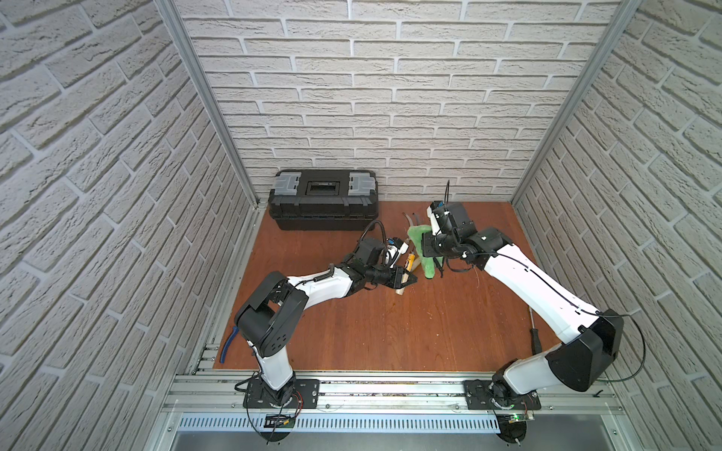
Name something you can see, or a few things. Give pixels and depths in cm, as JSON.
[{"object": "aluminium front rail frame", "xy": [348, 402], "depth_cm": 74.5}, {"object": "black plastic toolbox", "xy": [299, 200], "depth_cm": 99.6}]
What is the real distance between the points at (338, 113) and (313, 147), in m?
0.176
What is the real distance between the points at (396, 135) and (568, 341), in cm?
82.4
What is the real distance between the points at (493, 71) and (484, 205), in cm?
56.8
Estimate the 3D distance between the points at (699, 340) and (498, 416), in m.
0.462
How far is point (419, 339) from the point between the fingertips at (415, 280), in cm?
18.7
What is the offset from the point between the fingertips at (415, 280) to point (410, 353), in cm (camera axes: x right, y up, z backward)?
-1.7, -22.1, 1.1
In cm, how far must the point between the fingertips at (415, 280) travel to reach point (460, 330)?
22.6
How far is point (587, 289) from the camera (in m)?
0.848
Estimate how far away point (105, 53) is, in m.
0.552
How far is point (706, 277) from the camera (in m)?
0.545
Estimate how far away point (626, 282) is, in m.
0.718
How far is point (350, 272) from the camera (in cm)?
68.8
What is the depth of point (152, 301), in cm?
68.5
